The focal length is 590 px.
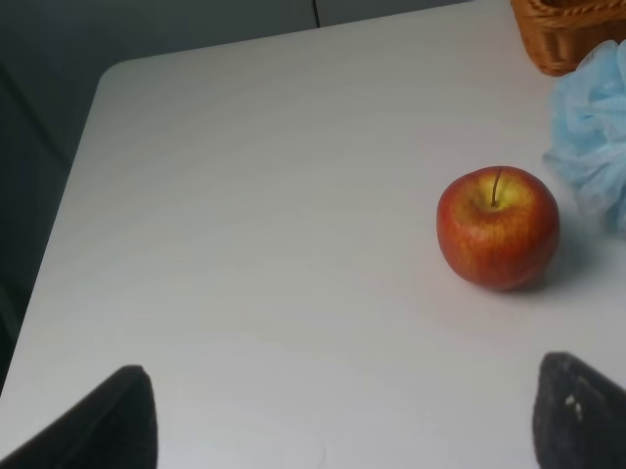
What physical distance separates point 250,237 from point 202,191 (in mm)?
78

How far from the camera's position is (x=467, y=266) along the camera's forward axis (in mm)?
387

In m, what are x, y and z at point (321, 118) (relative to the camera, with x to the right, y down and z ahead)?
(0.003, -0.116, 0.573)

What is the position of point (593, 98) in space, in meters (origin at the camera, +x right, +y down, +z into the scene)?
(0.184, -0.094, 0.401)

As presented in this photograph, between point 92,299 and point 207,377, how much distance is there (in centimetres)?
13.1

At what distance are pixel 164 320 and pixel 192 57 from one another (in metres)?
0.347

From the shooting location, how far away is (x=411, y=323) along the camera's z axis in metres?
0.418

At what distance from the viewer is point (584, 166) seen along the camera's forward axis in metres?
0.405

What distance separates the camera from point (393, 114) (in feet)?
1.833

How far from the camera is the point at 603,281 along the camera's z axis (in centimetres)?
40.6

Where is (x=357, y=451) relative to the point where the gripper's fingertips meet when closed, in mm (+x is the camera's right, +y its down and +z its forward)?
(21, 102, 246)

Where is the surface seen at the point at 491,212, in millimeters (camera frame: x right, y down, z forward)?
(110, -16, 378)

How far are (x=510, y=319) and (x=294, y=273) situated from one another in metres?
0.163

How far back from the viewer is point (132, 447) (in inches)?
4.27

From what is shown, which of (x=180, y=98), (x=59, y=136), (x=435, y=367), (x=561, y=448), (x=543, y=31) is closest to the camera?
(x=561, y=448)

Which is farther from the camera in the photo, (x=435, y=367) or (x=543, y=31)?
(x=543, y=31)

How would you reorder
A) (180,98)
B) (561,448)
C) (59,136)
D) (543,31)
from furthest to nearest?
(59,136) → (180,98) → (543,31) → (561,448)

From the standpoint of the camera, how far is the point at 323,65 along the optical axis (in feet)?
2.046

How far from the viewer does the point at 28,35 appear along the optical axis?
756 mm

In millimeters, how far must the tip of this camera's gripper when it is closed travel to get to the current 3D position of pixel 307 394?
287

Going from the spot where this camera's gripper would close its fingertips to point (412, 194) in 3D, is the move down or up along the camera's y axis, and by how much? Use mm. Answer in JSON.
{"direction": "up", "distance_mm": 66}

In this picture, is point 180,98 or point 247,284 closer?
point 247,284

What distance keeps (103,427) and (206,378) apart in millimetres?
335

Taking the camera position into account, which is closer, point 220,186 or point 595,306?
point 595,306

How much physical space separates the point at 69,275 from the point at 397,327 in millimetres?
280

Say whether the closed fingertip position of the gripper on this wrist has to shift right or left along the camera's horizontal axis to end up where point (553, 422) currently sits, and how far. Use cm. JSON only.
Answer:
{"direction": "right", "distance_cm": 4.1}

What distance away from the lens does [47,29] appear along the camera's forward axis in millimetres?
752
